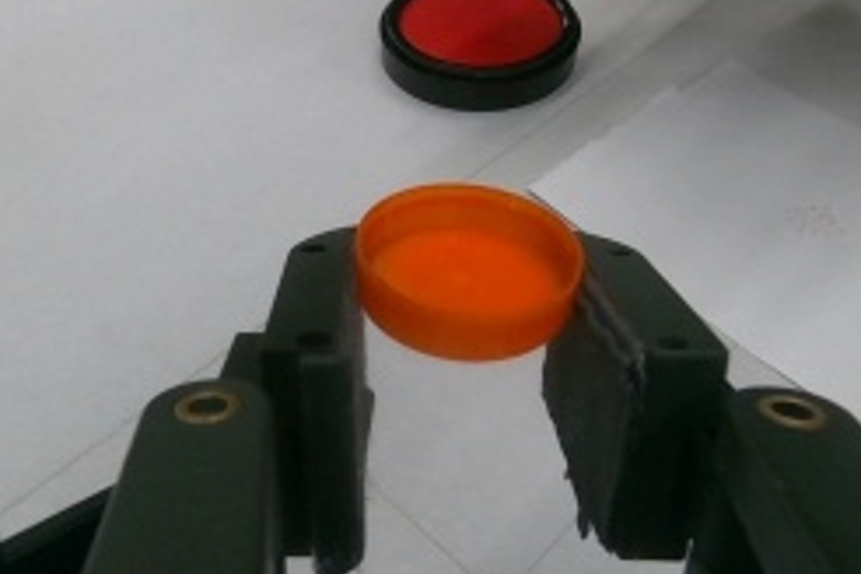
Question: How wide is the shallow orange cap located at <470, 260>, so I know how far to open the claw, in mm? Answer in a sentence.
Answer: The width across the shallow orange cap located at <470, 260> works out to 32 millimetres.

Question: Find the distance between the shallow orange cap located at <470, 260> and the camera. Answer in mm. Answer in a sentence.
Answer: From the lens, the shallow orange cap located at <470, 260> is about 116 millimetres away.

